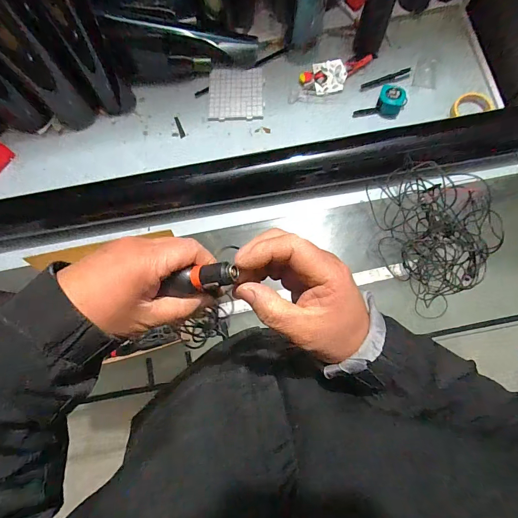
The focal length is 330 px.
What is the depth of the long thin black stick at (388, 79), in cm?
88.0
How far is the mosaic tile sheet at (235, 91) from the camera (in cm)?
88.2
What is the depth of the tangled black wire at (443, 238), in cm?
74.0
